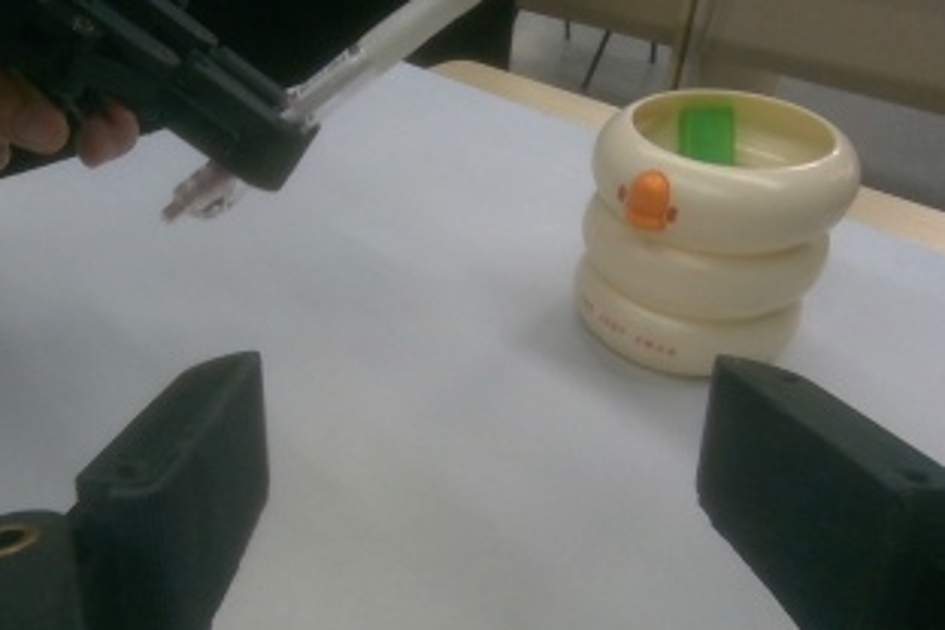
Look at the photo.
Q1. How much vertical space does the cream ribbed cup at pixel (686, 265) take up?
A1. As it sits, the cream ribbed cup at pixel (686, 265) is 9.9 cm tall.

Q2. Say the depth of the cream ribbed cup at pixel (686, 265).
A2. The range from the camera to the cream ribbed cup at pixel (686, 265) is 25.7 cm.

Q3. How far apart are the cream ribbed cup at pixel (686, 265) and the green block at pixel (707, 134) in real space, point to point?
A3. A straight line from the cream ribbed cup at pixel (686, 265) to the green block at pixel (707, 134) would be 8.1 cm long.

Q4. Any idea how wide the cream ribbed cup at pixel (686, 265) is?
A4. Side to side, the width of the cream ribbed cup at pixel (686, 265) is about 9.7 cm.

